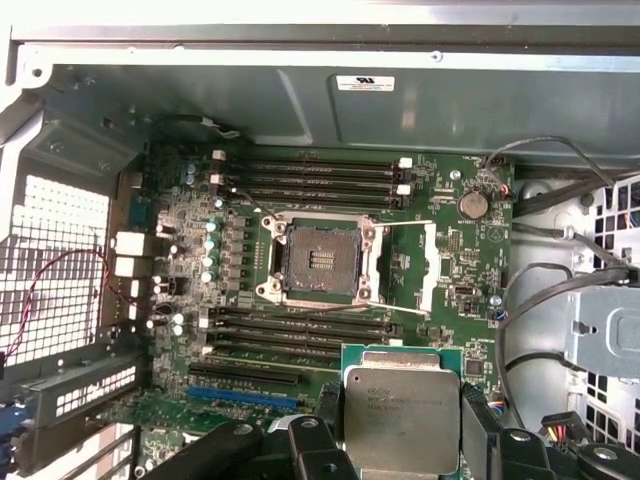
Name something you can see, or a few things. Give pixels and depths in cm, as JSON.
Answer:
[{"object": "cpu", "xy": [403, 415], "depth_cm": 14.9}]

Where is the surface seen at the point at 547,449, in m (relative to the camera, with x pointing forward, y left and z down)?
(0.109, -0.064, 0.056)

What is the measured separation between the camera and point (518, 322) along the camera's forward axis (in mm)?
305

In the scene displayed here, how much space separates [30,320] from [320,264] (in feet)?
0.635

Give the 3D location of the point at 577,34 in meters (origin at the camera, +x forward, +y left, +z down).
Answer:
(0.159, -0.105, -0.086)

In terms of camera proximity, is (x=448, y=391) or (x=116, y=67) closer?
(x=448, y=391)

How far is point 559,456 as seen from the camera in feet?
0.349

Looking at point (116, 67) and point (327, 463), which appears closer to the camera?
point (327, 463)

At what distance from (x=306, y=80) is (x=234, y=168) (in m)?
0.129

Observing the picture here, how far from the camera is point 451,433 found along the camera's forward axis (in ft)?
0.477

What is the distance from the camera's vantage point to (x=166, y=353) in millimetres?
328

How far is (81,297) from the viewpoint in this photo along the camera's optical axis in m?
0.279

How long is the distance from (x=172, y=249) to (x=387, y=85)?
211 mm

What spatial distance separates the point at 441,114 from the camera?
24.1 cm

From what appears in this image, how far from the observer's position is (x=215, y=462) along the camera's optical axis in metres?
0.095

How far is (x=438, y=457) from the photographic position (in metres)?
0.146

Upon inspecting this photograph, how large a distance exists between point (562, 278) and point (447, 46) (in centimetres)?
22.1

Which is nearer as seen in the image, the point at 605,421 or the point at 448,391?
the point at 448,391
